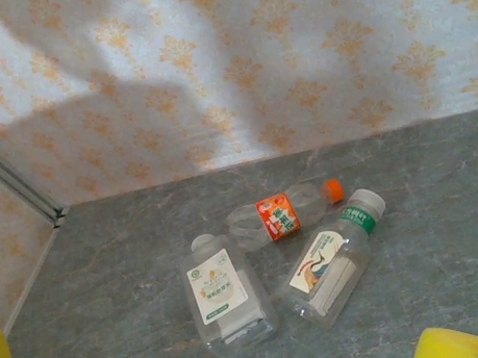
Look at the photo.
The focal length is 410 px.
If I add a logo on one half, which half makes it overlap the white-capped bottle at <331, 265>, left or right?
Right.

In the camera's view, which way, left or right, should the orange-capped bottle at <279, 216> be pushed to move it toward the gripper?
Left.

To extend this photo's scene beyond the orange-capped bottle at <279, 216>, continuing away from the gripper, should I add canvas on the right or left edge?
Right.

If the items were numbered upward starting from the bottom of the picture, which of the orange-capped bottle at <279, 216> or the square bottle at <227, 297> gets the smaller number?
The square bottle.

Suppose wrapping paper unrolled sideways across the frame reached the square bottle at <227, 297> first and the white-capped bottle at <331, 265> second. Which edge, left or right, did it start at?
Left.

